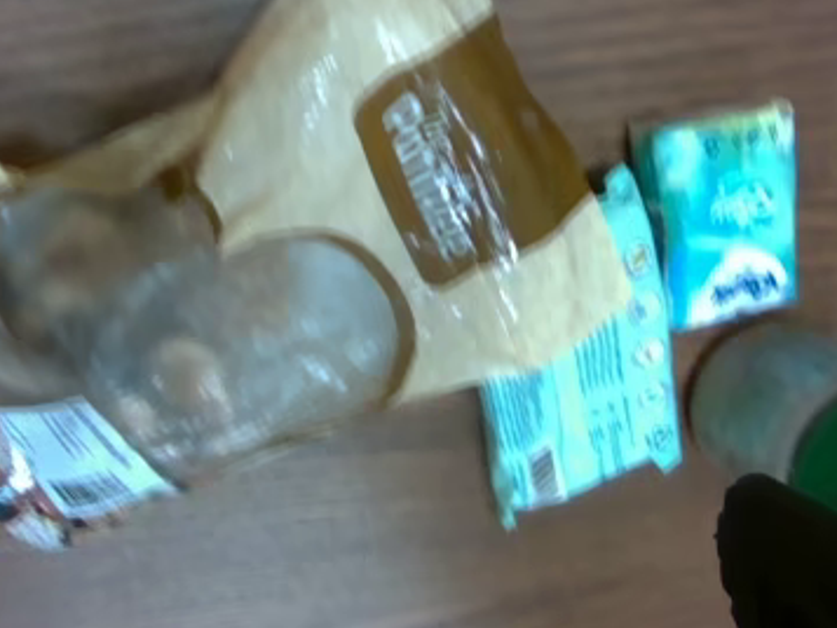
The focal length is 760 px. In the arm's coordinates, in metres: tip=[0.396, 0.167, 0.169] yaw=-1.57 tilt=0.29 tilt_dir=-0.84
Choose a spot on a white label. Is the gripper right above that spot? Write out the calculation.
White label: at (94, 476)
Going straight down, the gripper lands at: (265, 256)
Offset right in the picture ≈ -0.052 m
Offset up in the picture ≈ -0.073 m
Picture right, in the arm's axes = (cos(yaw), sin(yaw)) = (cos(-1.57), sin(-1.57)) = (0.001, -1.000)
Picture up, in the arm's axes = (-sin(yaw), cos(yaw)) = (1.000, 0.001)
Move = offset right × picture right + offset up × picture up = -0.052 × (0.001, -1.000) + (-0.073) × (1.000, 0.001) = (-0.073, 0.052) m
New position = tip + move = (0.396, 0.167) + (-0.073, 0.052) = (0.323, 0.219) m
Distance to move = √((-0.073)² + 0.052²) = 0.090 m
Lined up (within 0.02 m)? 0.090 ≥ 0.02, so no
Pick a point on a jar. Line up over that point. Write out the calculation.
Jar: at (810, 418)
Going straight down, the gripper lands at: (265, 256)
Offset right in the picture ≈ 0.179 m
Offset up in the picture ≈ -0.064 m
Picture right, in the arm's axes = (cos(yaw), sin(yaw)) = (cos(-1.57), sin(-1.57)) = (0.001, -1.000)
Picture up, in the arm's axes = (-sin(yaw), cos(yaw)) = (1.000, 0.001)
Move = offset right × picture right + offset up × picture up = 0.179 × (0.001, -1.000) + (-0.064) × (1.000, 0.001) = (-0.064, -0.179) m
New position = tip + move = (0.396, 0.167) + (-0.064, -0.179) = (0.332, -0.012) m
Distance to move = √((-0.064)² + (-0.179)²) = 0.190 m
Lined up before moving (within 0.02 m)? 0.190 ≥ 0.02, so no
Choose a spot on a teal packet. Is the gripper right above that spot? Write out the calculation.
Teal packet: at (716, 162)
Going straight down, the gripper lands at: (265, 256)
Offset right in the picture ≈ 0.153 m
Offset up in the picture ≈ 0.019 m
Picture right, in the arm's axes = (cos(yaw), sin(yaw)) = (cos(-1.57), sin(-1.57)) = (0.001, -1.000)
Picture up, in the arm's axes = (-sin(yaw), cos(yaw)) = (1.000, 0.001)
Move = offset right × picture right + offset up × picture up = 0.153 × (0.001, -1.000) + 0.019 × (1.000, 0.001) = (0.019, -0.153) m
New position = tip + move = (0.396, 0.167) + (0.019, -0.153) = (0.415, 0.014) m
Distance to move = √(0.019² + (-0.153)²) = 0.154 m
Lined up (within 0.02 m)? 0.154 ≥ 0.02, so no
